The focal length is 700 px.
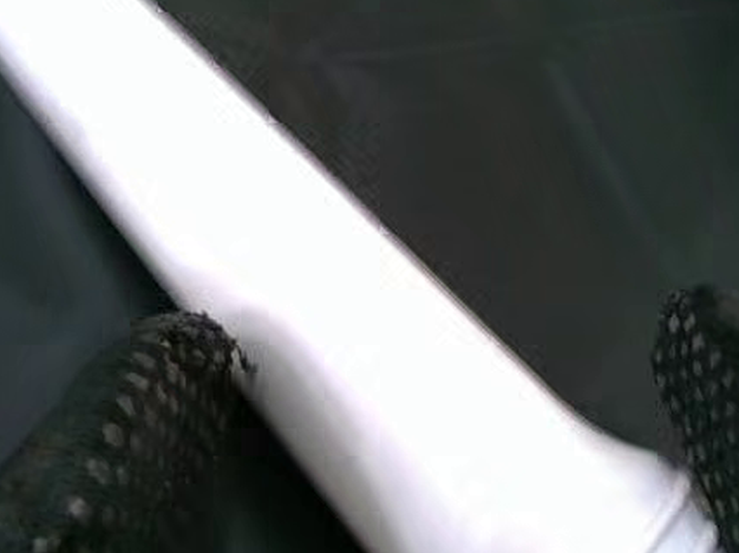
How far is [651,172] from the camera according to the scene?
17.2 cm

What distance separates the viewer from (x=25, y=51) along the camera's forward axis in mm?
143

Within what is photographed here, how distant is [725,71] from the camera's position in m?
0.199

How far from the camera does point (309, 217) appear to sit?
110 millimetres

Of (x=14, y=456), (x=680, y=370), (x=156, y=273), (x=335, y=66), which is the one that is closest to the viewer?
(x=14, y=456)

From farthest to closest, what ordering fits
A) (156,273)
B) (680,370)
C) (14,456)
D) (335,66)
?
(335,66) > (156,273) > (680,370) > (14,456)

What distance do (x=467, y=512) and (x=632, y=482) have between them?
21 millimetres

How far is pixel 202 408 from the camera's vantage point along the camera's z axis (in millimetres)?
86

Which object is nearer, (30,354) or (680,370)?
(680,370)

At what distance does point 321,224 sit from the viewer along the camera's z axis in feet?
0.358

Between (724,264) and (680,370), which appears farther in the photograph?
(724,264)

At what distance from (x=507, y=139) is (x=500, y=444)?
10.3cm

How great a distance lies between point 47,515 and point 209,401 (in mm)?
33

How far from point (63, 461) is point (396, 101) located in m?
0.134

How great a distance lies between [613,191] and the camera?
0.548 feet

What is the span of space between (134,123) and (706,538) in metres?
0.108

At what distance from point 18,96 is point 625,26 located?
0.536ft

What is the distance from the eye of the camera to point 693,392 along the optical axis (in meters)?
0.085

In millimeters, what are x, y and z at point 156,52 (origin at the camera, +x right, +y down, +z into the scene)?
(-40, -42, 133)

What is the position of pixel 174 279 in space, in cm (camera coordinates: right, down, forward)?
(-3.2, 0.1, 11.7)

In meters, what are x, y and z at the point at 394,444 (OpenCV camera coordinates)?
(0.003, 0.022, 0.091)

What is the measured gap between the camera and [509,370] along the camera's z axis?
100 mm
